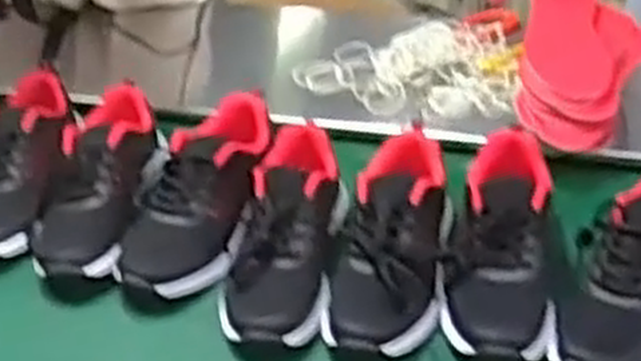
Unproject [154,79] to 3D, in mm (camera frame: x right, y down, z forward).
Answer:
(-203, -124, 1292)

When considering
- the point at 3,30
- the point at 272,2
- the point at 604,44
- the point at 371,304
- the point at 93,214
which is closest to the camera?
the point at 371,304

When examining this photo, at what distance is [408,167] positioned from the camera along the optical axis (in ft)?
3.323

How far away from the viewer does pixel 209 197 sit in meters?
1.034

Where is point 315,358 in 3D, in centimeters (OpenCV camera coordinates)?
(-0.5, 15.5, 92.4)

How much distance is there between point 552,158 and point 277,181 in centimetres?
30.2

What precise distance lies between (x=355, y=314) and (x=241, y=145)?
0.235 m

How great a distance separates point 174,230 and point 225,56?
42.16 inches

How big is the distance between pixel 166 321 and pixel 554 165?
0.428m

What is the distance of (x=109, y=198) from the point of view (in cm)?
104.6

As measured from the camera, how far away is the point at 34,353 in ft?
3.484

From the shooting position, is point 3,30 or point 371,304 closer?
point 371,304

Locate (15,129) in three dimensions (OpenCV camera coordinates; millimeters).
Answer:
(-322, -54, 1113)

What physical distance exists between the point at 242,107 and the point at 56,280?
25.7 centimetres

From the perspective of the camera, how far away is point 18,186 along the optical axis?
1.089m

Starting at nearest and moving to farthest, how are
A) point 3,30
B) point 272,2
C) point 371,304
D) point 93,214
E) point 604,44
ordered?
point 371,304 → point 93,214 → point 604,44 → point 3,30 → point 272,2

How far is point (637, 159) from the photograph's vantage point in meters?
1.042

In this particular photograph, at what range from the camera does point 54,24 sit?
4.449 feet

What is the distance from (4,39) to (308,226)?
69.6cm

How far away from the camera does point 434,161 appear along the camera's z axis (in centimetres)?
102.4

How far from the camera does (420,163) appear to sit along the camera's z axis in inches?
40.02

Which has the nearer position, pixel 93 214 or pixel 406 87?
pixel 93 214

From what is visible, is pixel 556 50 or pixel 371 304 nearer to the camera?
pixel 371 304
